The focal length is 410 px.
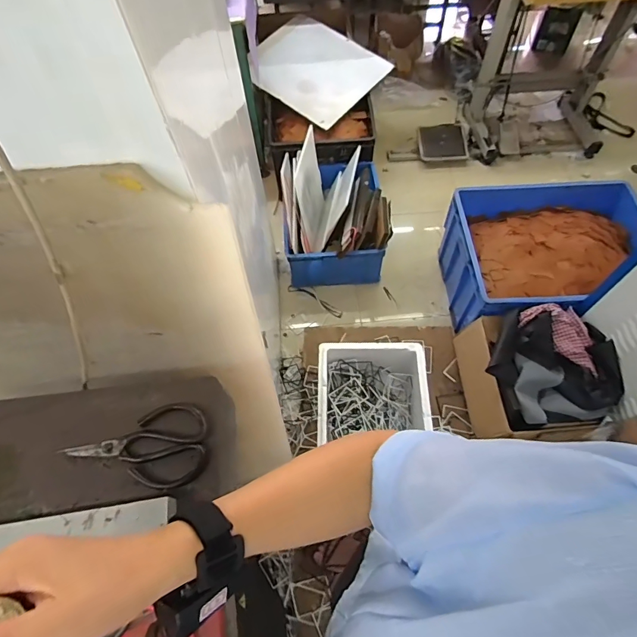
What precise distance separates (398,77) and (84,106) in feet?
7.833

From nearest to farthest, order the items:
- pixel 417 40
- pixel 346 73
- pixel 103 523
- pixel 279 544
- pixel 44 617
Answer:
pixel 44 617 → pixel 279 544 → pixel 103 523 → pixel 346 73 → pixel 417 40

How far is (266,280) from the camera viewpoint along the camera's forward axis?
67.63 inches

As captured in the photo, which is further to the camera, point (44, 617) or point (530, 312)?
point (530, 312)

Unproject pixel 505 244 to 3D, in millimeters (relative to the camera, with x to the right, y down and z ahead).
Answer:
(715, -280, 1545)

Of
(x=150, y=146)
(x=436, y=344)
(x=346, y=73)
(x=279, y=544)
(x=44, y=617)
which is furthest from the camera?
(x=346, y=73)

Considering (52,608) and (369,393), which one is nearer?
(52,608)

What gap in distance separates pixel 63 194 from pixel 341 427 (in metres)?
0.979

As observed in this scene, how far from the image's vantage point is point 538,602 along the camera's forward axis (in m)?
0.191

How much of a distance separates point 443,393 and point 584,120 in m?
1.833

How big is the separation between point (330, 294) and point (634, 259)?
41.30 inches

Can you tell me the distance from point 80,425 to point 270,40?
2069 millimetres

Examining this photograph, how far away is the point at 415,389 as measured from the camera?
1.307m

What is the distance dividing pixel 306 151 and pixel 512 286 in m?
0.937

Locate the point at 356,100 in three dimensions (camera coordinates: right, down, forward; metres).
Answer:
(0.169, -0.965, 1.822)

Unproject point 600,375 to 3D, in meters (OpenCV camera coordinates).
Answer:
(0.871, 0.178, 1.239)

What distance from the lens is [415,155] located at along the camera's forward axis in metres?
2.111

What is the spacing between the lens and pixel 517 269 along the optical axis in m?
1.504

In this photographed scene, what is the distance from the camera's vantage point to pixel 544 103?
2.253m

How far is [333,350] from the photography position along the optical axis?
4.287 feet

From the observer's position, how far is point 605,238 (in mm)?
1524

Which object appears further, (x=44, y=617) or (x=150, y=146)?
(x=150, y=146)

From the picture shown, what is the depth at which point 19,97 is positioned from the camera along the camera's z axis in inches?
17.50
